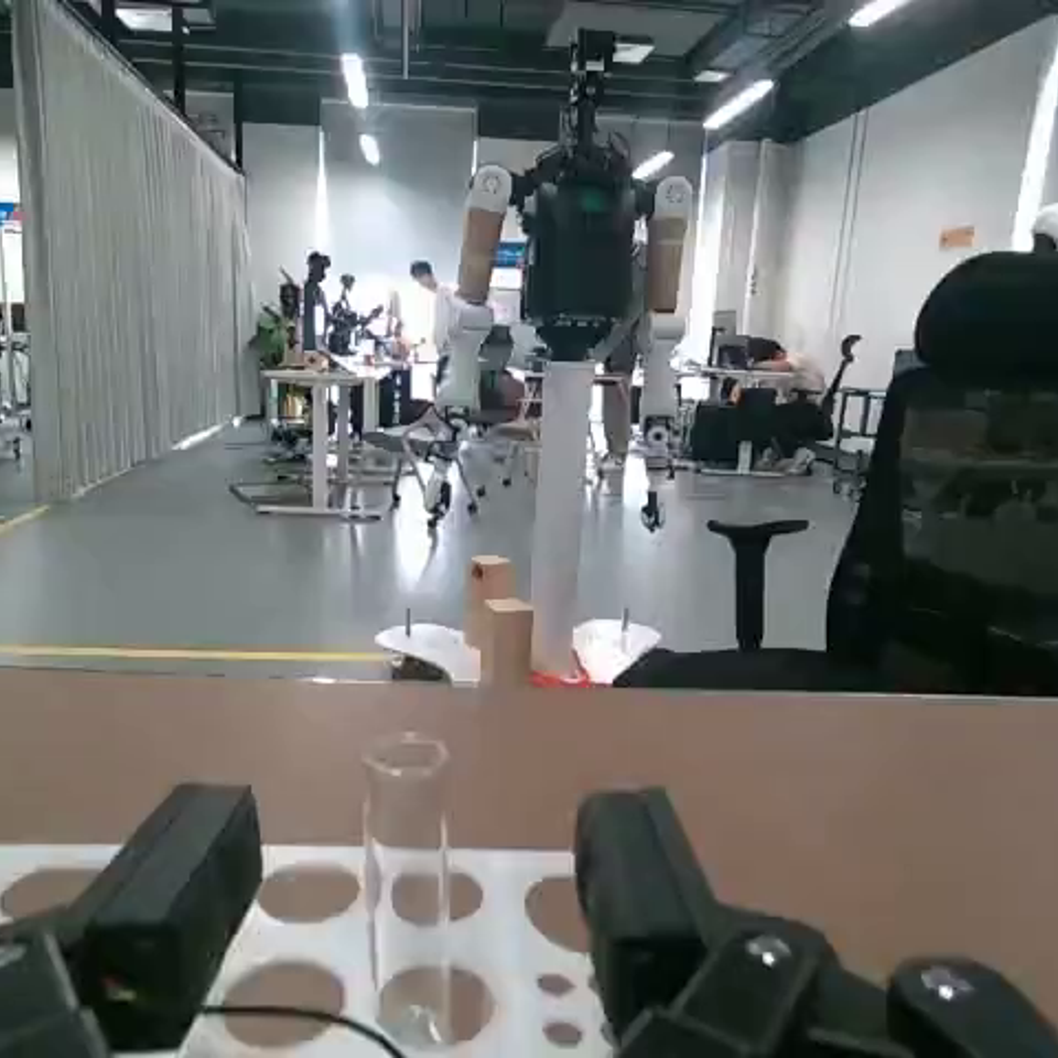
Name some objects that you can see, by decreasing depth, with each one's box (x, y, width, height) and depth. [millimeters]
white desk: [679, 364, 115, 37], 6558 mm
gray curtain partition: [13, 0, 240, 500], 5607 mm
white desk: [256, 361, 134, 161], 4487 mm
wooden block: [463, 555, 53, 95], 2235 mm
wooden block: [481, 597, 52, 91], 1937 mm
humanoid robot: [436, 31, 258, 643], 1864 mm
clear glass test tube: [364, 734, 88, 313], 151 mm

